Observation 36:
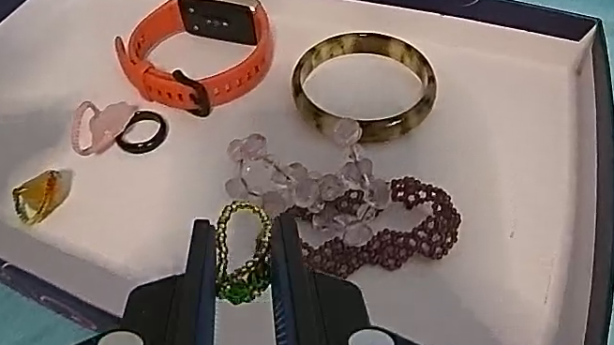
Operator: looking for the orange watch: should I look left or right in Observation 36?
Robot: left
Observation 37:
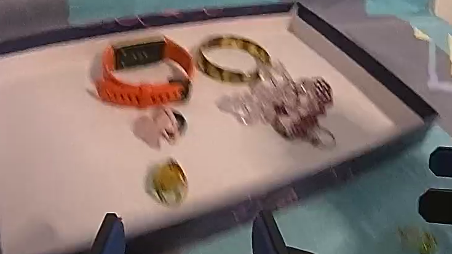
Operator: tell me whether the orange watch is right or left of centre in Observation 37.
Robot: left
